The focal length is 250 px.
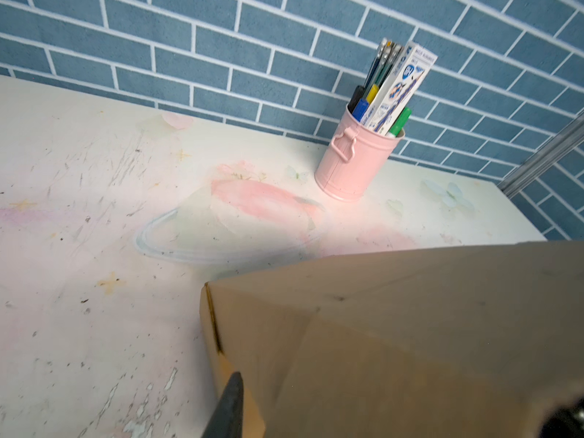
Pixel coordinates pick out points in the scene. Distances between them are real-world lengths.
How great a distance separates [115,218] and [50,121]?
0.207 meters

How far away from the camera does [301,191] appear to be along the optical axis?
42.7 cm

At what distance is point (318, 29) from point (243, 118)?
0.185m

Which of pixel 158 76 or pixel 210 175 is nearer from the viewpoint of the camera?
pixel 210 175

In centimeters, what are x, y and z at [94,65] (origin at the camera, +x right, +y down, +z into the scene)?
(-33.0, -24.0, 39.6)

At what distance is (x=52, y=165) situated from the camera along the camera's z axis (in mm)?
290

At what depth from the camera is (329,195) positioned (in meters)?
0.446

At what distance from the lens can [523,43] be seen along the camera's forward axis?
1.661 ft

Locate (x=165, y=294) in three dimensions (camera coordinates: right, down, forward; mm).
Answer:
(-131, 73, 236)

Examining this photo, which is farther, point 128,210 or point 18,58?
point 18,58

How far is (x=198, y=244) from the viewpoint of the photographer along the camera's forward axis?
0.288 meters

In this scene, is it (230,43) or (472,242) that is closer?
(230,43)

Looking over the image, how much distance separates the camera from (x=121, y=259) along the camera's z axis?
244 mm

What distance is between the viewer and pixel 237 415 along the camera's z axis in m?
0.067

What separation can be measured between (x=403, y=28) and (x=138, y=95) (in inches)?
18.40

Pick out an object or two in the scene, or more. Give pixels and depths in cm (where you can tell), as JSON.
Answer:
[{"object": "paper box", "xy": [418, 341]}, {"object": "pink pail", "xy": [356, 162], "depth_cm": 40.0}]

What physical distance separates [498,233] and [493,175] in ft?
0.821

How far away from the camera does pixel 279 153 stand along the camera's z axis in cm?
48.0
